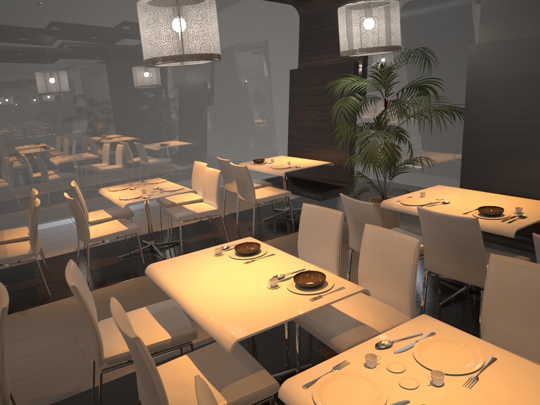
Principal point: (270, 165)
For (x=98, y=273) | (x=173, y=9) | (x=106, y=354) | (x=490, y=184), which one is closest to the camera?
(x=106, y=354)

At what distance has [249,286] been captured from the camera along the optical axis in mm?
2441

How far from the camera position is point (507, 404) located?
1.42 meters

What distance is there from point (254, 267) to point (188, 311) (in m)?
0.52

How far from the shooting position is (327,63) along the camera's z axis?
649cm

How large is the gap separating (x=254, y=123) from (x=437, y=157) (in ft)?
11.0

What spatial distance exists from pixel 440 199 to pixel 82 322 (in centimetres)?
306

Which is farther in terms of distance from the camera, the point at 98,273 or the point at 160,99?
the point at 160,99

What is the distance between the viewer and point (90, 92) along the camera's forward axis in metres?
7.03

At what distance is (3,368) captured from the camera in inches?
85.1

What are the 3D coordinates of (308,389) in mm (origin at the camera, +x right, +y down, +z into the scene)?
(131, 755, 1570)

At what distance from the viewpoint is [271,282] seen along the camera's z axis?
7.82 ft

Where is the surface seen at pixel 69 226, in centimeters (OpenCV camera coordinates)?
(-292, 88, 680)

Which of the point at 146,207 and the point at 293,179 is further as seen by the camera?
the point at 293,179

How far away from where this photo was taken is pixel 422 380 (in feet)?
5.14

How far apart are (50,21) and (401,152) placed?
5.52 meters

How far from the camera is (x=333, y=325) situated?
2467mm

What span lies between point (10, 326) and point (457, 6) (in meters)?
6.06

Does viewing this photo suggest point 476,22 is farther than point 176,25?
Yes

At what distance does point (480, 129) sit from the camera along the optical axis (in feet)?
14.5

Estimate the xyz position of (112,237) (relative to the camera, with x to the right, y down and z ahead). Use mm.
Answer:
(-1554, 701, 4588)

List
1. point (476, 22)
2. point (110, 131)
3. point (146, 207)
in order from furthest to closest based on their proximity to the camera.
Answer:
1. point (110, 131)
2. point (476, 22)
3. point (146, 207)

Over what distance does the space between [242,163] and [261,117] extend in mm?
2336
